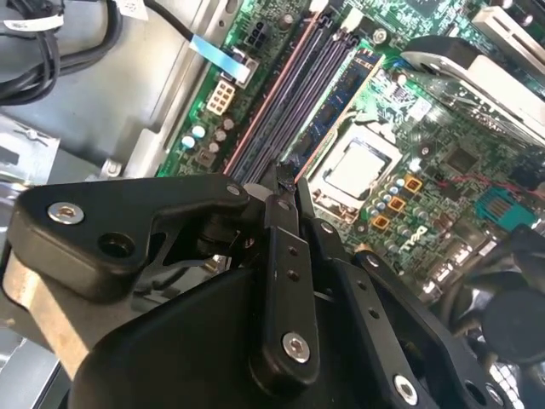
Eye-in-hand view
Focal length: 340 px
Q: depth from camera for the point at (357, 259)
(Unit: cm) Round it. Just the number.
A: 11
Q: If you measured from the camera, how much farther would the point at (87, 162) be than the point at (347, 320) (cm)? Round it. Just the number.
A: 15
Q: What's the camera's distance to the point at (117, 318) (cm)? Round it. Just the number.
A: 7
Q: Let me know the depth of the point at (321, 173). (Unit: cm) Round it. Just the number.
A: 24
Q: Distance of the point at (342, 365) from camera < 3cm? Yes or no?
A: no
